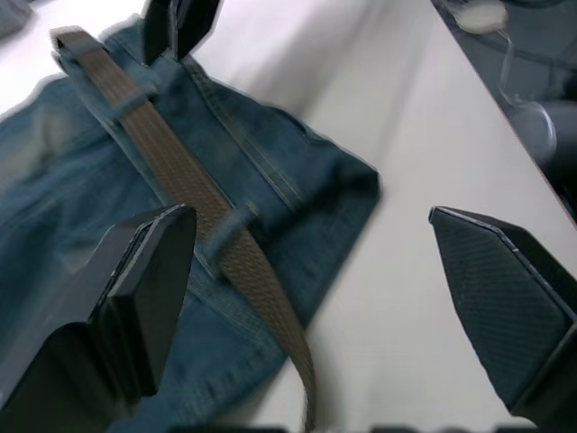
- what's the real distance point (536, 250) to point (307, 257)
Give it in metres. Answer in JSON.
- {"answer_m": 0.141}
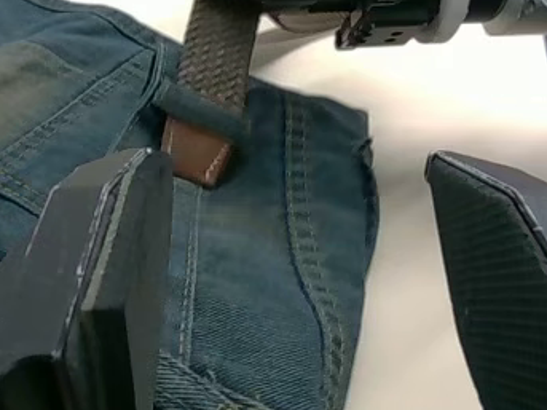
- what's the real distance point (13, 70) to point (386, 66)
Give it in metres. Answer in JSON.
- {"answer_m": 0.247}
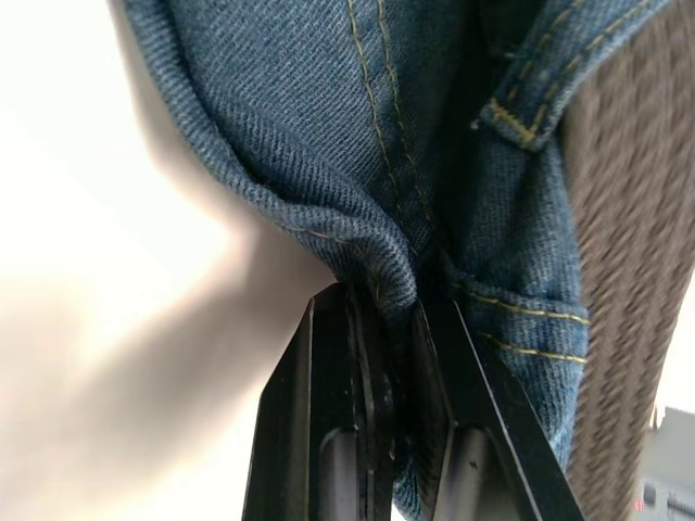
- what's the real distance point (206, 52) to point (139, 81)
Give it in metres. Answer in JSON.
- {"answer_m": 0.014}
